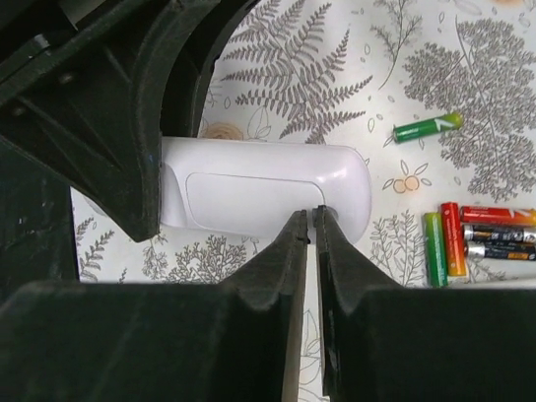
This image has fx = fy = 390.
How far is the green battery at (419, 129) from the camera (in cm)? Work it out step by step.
Real span ≈ 4.5 cm
Opposite edges: (393, 136), (462, 119)
Span in the image = √((462 − 393)² + (136 − 119)²) = 71 px
Distance from the camera = focal length × real span ÷ span in the image = 390 × 4.5 ÷ 71 = 24.7 cm
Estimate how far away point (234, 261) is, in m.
0.248
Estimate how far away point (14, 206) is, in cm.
28.5
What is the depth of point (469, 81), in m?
0.263
